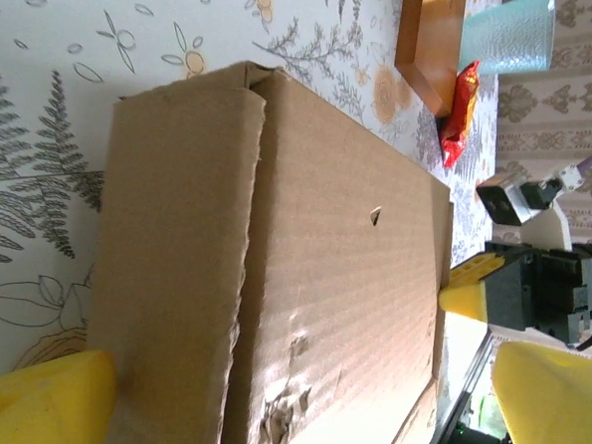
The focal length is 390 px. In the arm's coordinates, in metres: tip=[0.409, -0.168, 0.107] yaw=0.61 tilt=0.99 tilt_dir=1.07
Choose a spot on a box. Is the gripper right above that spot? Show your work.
Box: pixel (272, 259)
Spot straight below the gripper: (283, 360)
Offset right in the picture ≈ -0.006 m
Offset up in the picture ≈ 0.027 m
Picture right, in the arm's axes = (cos(yaw), sin(yaw)) = (cos(0.61), sin(0.61)) = (0.820, 0.573)
Picture up, in the arm's axes = (-sin(yaw), cos(yaw)) = (-0.573, 0.820)
Move = offset right · picture right + offset up · picture up = -0.006 · (0.820, 0.573) + 0.027 · (-0.573, 0.820) = (-0.020, 0.019) m
New position = tip + move = (0.409, -0.168) + (-0.020, 0.019) = (0.389, -0.149) m
Length of the move = √((-0.020)² + 0.019²) = 0.028 m
Lined up (within 0.02 m)? 0.028 ≥ 0.02, so no
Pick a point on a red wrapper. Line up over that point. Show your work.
Red wrapper: pixel (456, 128)
Spot straight below the gripper: (283, 360)
Offset right in the picture ≈ 0.368 m
Offset up in the picture ≈ 0.111 m
Picture right, in the arm's axes = (cos(yaw), sin(yaw)) = (cos(0.61), sin(0.61)) = (0.820, 0.573)
Picture up, in the arm's axes = (-sin(yaw), cos(yaw)) = (-0.573, 0.820)
Move = offset right · picture right + offset up · picture up = 0.368 · (0.820, 0.573) + 0.111 · (-0.573, 0.820) = (0.238, 0.302) m
New position = tip + move = (0.409, -0.168) + (0.238, 0.302) = (0.647, 0.134) m
Length of the move = √(0.238² + 0.302²) = 0.385 m
Lined up before the move (within 0.02 m)? 0.385 ≥ 0.02, so no
